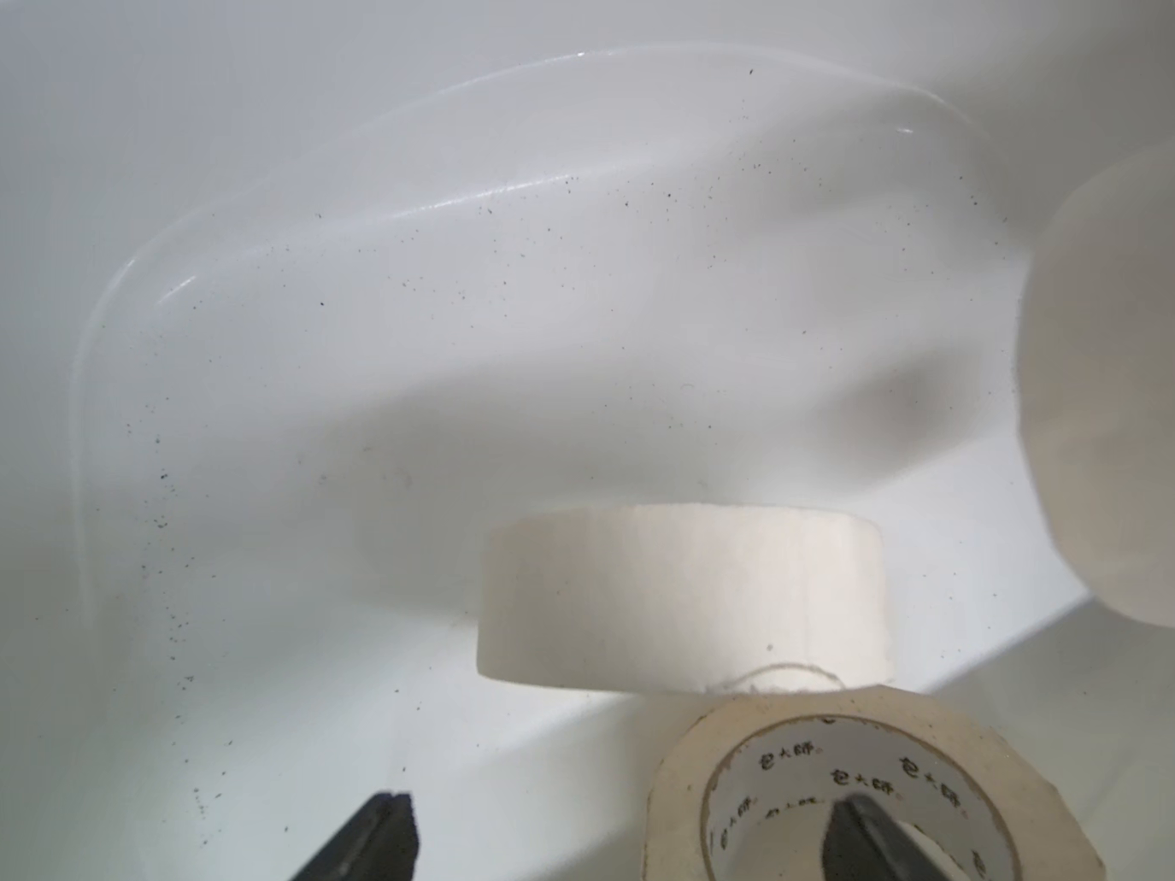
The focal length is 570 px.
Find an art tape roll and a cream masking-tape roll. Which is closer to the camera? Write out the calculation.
Art tape roll: at (718, 600), depth ≈ 11.5 cm
Cream masking-tape roll: at (775, 756), depth ≈ 19.1 cm
Comparison: 11.5 < 19.1
Closer: art tape roll
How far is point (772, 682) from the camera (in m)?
0.11
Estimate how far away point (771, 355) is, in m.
0.25
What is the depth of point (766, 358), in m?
0.25
